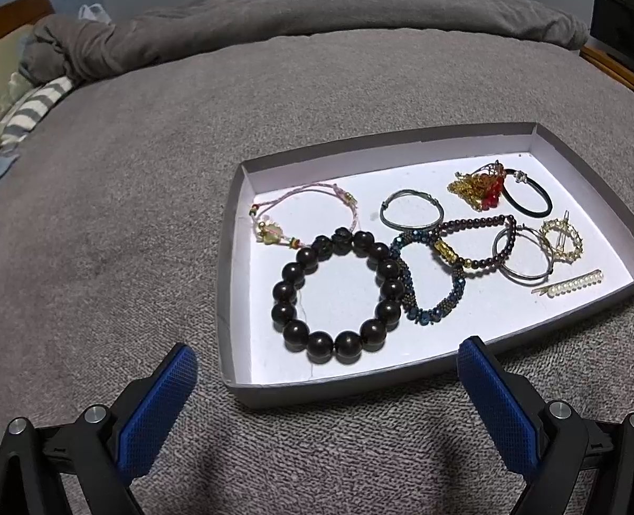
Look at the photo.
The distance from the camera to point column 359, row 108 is 36.1 centimeters.
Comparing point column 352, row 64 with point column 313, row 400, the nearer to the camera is point column 313, row 400.
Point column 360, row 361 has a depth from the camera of 16.7 centimeters.
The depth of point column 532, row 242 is 20.1 centimeters.
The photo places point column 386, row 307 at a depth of 17.3 centimeters.
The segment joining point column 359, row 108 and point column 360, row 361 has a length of 30.6 centimeters.
